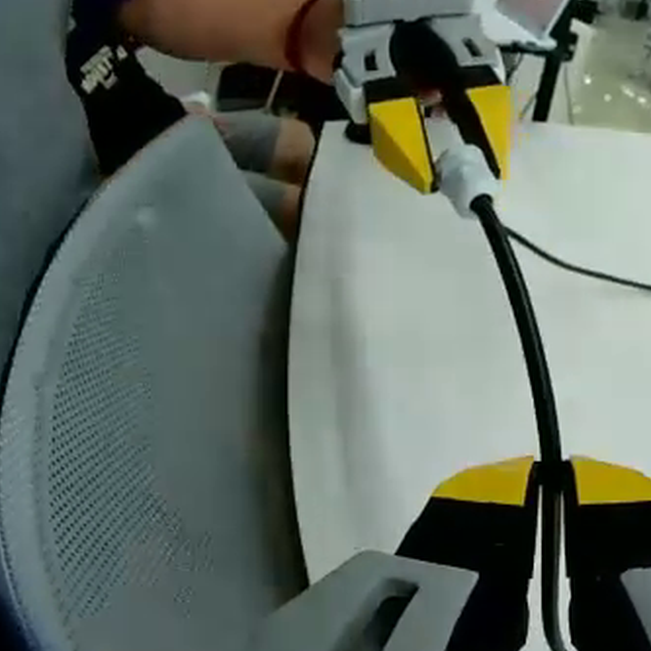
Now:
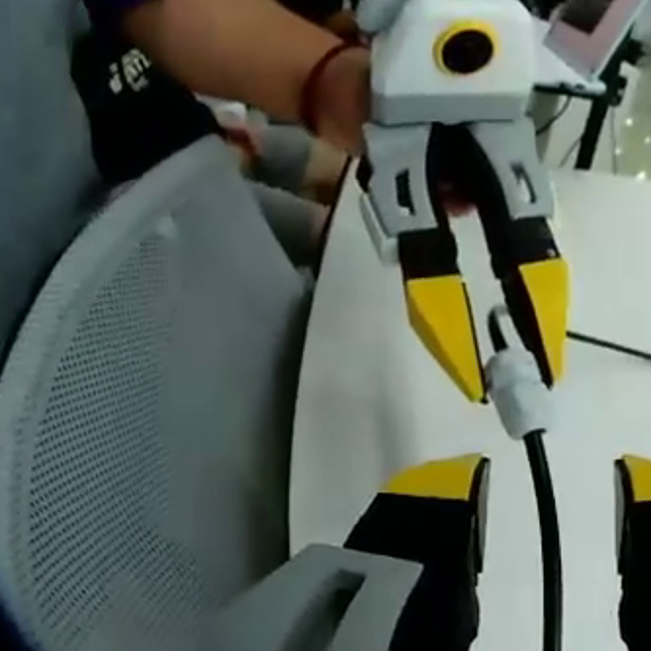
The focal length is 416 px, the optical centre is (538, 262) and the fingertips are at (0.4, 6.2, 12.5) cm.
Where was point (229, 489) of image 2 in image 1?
[233, 469]
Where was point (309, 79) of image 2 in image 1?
[293, 23]
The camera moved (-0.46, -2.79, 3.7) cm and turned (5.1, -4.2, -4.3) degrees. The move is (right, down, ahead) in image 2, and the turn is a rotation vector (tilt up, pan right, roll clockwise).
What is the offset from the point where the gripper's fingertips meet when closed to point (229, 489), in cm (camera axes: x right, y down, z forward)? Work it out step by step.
In image 1: (233, 469)
Lens distortion: too large to triangulate
Depth ~ 17.3 cm
Right of the camera ~ -19.0 cm
Down from the camera ~ 14.0 cm
From the fingertips = (right, down, depth) - fingertips = (-19.0, 14.0, 17.3) - (0.4, 6.2, 12.5) = (-19.4, 7.8, 4.8) cm
Between the fingers? no
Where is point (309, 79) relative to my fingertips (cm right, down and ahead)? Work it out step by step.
In image 1: (293, 23)
Lens distortion: too large to triangulate
Depth ~ 21.9 cm
Right of the camera ~ -14.7 cm
Down from the camera ~ -11.8 cm
From the fingertips = (right, down, depth) - fingertips = (-14.7, -11.8, 21.9) - (0.4, 6.2, 12.5) = (-15.1, -18.0, 9.4) cm
Between the fingers? no
